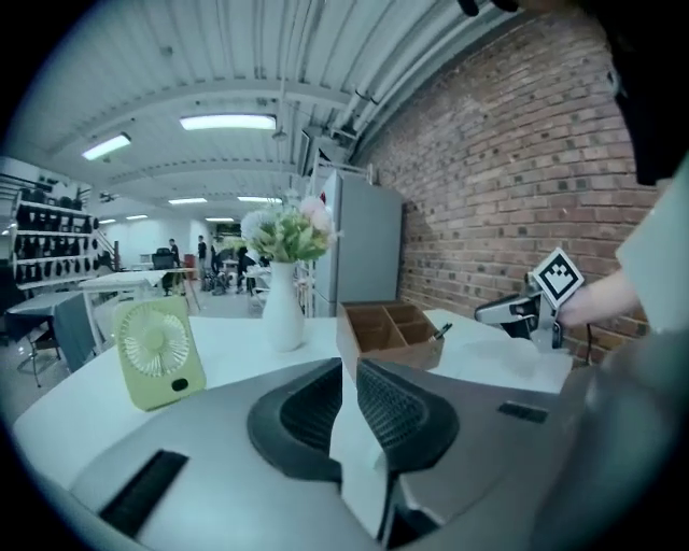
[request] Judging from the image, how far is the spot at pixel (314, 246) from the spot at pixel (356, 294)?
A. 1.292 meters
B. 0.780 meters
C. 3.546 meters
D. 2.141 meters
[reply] B. 0.780 meters
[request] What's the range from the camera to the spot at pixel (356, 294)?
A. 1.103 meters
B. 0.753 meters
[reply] A. 1.103 meters
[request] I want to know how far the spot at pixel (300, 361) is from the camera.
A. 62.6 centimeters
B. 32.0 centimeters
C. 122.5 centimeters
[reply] B. 32.0 centimeters
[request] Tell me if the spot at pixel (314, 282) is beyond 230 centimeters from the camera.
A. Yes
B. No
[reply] B. No
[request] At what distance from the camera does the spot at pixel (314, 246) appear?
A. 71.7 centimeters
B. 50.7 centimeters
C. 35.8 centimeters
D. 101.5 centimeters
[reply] C. 35.8 centimeters
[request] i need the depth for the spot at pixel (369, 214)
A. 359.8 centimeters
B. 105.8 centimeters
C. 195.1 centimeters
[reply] B. 105.8 centimeters
